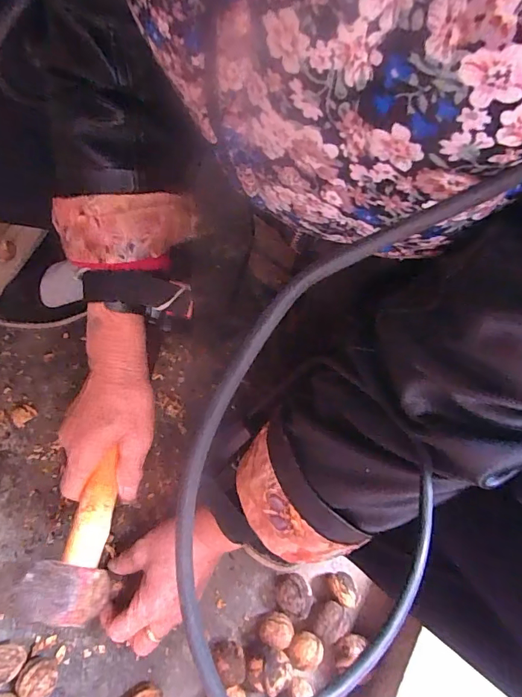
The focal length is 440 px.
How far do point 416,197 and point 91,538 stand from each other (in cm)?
30.5

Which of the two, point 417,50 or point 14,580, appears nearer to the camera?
point 417,50

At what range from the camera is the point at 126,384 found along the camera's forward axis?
322 millimetres

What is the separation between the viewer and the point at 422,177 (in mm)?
125

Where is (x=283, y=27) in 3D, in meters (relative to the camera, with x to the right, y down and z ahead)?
(0.005, -0.077, 0.109)

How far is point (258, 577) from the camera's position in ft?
1.304

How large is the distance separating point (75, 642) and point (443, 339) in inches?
15.44

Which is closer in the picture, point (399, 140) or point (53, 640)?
point (399, 140)

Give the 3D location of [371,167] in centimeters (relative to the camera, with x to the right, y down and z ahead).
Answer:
(3.2, -5.3, 13.3)

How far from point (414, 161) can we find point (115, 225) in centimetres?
22.3

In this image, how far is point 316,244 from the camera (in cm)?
29.6

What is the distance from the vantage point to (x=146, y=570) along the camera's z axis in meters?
0.329

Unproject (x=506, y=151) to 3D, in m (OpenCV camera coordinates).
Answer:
(0.057, -0.046, 0.108)

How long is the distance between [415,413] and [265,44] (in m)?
0.143

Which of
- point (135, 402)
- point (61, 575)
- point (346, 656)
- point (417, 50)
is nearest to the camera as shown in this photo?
point (417, 50)

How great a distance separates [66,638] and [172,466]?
17.1 centimetres

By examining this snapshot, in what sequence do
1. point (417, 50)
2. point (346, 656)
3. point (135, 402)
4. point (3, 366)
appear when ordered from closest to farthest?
1. point (417, 50)
2. point (135, 402)
3. point (346, 656)
4. point (3, 366)

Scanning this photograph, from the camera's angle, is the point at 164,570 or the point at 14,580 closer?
the point at 164,570

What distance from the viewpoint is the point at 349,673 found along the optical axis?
14.2 centimetres

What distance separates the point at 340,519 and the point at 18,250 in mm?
473

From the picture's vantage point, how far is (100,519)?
12.46 inches

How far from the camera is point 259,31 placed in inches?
4.57

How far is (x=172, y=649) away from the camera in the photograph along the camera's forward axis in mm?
362
